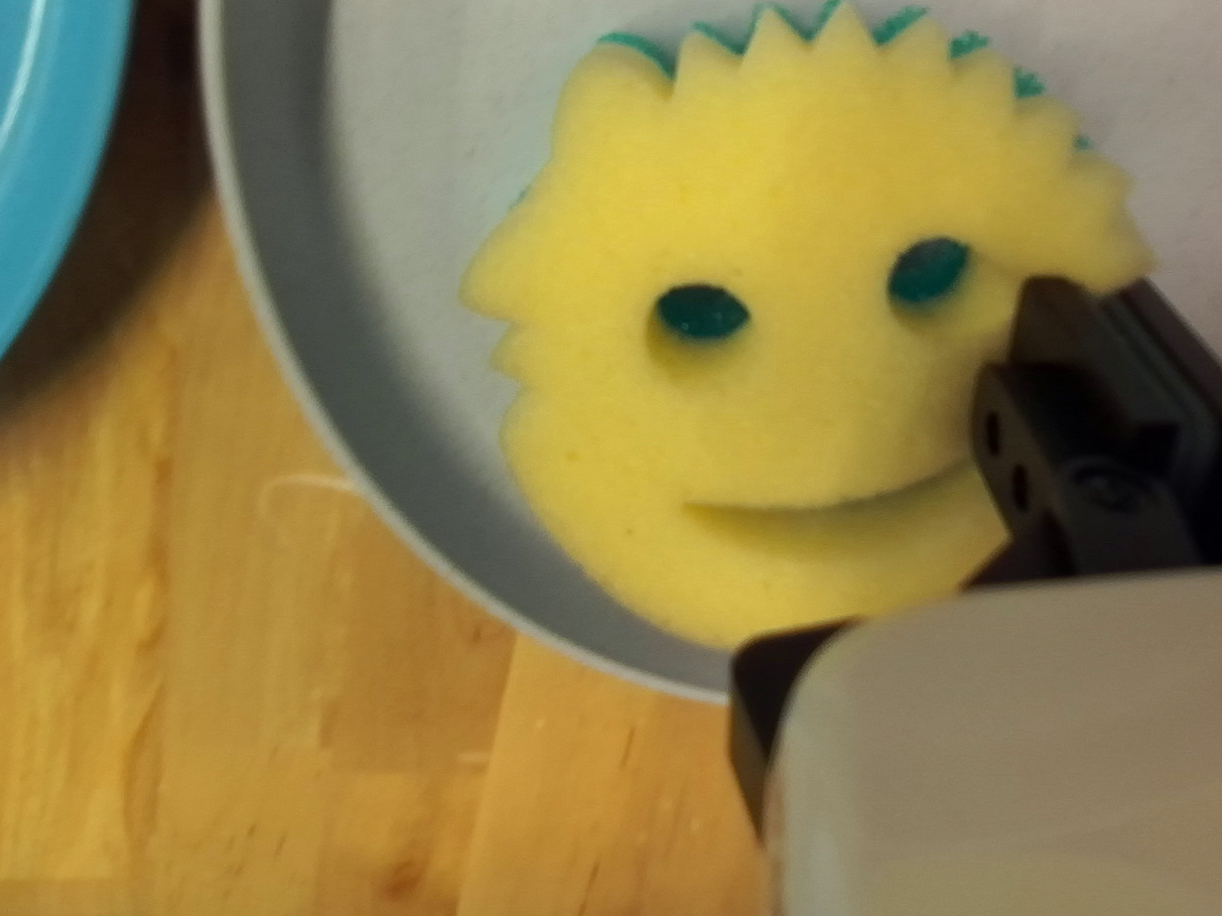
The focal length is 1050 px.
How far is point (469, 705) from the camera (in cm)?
23.6
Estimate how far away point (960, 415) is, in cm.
15.9
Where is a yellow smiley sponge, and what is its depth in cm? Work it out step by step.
Pixel: (808, 192)
Opposite edges: (627, 604), (937, 25)
Apparent size = √((937 - 627)² + (604 - 25)²) = 657 px
Real size ≈ 9.7 cm
Distance from the camera = focal length · real size / apparent size = 1050 · 9.7 / 657 = 15.5 cm
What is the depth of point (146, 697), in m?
0.219
